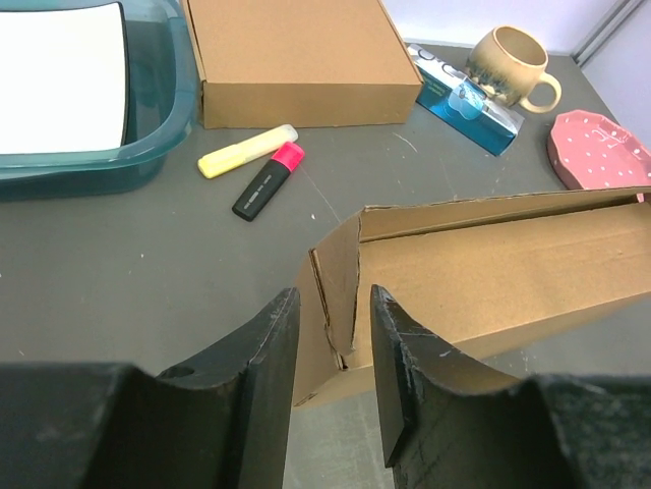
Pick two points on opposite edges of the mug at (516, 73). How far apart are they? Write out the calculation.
True size ≈ 9.7 cm
Edge pixels: (494, 98), (542, 46)
Apparent size = √((542 - 494)² + (98 - 46)²) = 71 px
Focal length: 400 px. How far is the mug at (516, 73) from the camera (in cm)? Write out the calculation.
Distance = focal length × true size / apparent size = 400 × 9.7 / 71 = 54.6 cm
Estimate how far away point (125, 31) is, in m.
0.404
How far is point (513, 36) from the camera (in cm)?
54.8
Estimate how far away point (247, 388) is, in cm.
6.3
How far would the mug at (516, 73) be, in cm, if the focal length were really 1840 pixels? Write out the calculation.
Distance = focal length × true size / apparent size = 1840 × 9.7 / 71 = 251.4 cm
